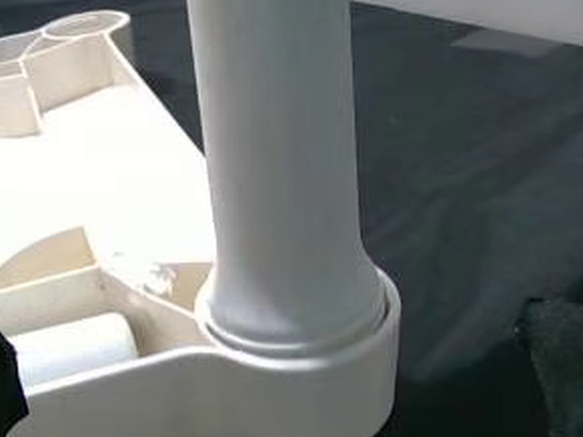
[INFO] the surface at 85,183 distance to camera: 14.3 inches
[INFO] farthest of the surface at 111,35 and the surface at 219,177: the surface at 111,35
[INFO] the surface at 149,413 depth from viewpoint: 8.1 inches
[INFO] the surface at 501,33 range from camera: 20.1 inches
